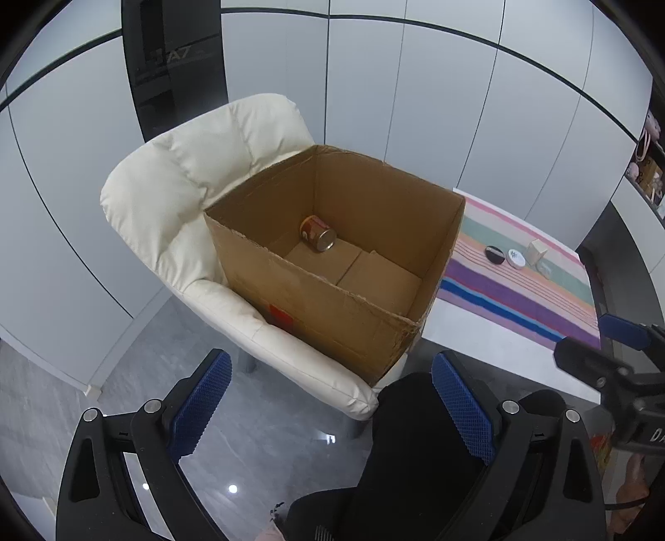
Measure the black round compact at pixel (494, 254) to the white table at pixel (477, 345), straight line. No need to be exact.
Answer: 10 in
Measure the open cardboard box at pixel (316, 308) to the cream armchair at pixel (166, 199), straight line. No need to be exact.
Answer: 12 in
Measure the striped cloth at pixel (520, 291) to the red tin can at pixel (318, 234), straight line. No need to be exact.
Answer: 19 in
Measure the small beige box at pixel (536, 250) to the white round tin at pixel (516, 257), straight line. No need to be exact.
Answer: 3 in
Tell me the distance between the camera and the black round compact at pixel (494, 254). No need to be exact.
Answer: 20 in
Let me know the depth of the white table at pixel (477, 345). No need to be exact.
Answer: 16 in
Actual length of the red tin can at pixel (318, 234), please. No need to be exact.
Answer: 3 in
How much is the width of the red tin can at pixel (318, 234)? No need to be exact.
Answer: 2 in
